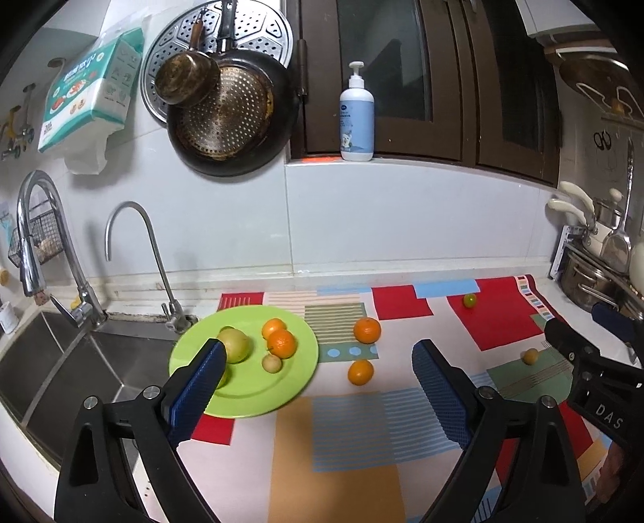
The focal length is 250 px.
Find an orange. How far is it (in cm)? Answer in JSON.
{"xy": [367, 329], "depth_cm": 34.8}
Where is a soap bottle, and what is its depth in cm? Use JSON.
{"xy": [356, 100], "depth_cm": 33.2}
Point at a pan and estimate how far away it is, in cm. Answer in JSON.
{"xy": [242, 124], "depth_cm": 30.6}
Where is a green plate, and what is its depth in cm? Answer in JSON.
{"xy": [251, 391], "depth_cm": 28.1}
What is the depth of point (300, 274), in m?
0.472
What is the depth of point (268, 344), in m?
0.322
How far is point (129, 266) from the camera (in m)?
0.456
